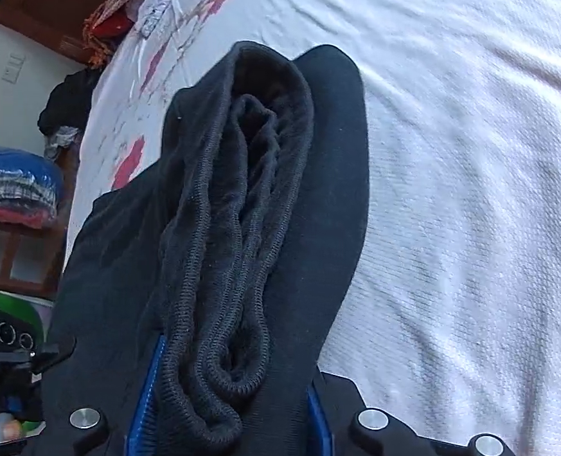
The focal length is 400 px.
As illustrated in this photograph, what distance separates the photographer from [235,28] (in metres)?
0.41

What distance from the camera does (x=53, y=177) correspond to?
51.93 inches

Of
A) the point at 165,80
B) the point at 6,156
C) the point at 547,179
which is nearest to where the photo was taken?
the point at 547,179

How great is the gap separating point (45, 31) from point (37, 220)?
97.3 centimetres

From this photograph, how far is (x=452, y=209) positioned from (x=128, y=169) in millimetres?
480

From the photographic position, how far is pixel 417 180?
0.565 ft

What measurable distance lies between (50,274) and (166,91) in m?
0.94

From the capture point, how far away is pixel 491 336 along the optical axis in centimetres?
12.7

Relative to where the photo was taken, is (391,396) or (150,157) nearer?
(391,396)

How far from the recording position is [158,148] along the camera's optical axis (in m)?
0.46

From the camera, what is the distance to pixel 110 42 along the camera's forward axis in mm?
1268

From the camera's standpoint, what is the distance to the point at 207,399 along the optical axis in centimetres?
9.2

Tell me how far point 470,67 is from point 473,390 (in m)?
0.14

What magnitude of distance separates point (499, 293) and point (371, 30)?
0.581 ft

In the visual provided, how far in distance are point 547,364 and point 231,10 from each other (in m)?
0.48

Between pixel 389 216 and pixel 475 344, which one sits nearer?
pixel 475 344

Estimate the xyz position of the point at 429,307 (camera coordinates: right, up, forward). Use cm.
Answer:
(6.0, -3.1, 14.9)

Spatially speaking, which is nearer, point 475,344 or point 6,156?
point 475,344

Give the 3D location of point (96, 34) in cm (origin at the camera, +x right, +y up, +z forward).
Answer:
(-64.5, 71.9, 121.5)

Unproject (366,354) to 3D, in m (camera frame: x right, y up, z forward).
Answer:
(0.038, -0.054, 0.164)

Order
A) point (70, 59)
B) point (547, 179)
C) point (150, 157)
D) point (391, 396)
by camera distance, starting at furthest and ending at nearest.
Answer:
point (70, 59)
point (150, 157)
point (391, 396)
point (547, 179)

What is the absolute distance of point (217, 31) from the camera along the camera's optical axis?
17.59 inches

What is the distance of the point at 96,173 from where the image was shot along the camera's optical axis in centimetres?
72.0
